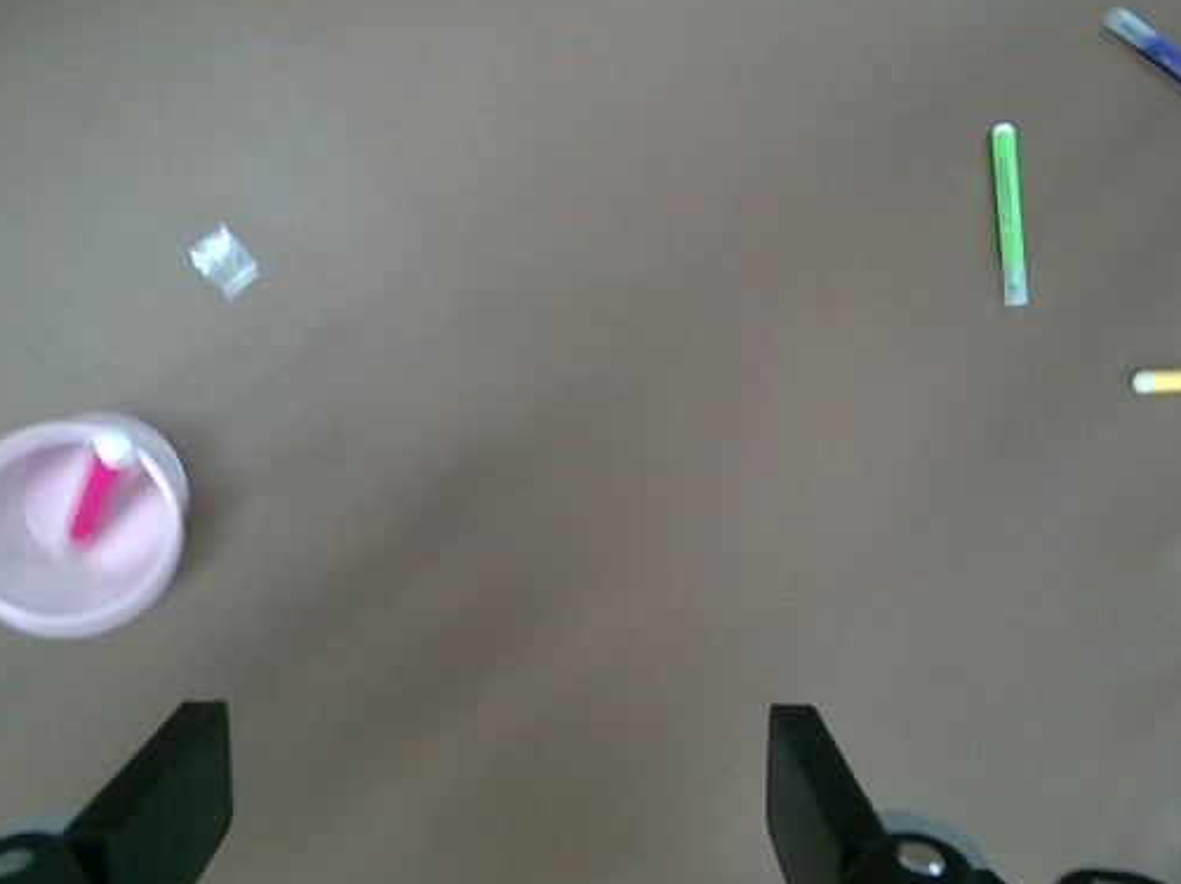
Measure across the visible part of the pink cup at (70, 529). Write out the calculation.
True size ≈ 9.5 cm
Endpoints: (48, 421), (93, 635)
Size in the image = sqrt((93 - 48)^2 + (635 - 421)^2) = 219 px
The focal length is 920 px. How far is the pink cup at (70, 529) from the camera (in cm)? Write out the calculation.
Distance = focal length * true size / size in the image = 920 * 9.5 / 219 = 39.9 cm
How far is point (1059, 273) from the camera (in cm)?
68.5
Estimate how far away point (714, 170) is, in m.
0.594
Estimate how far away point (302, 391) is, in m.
0.518
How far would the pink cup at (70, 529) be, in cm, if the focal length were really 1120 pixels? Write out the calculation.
Distance = focal length * true size / size in the image = 1120 * 9.5 / 219 = 48.6 cm
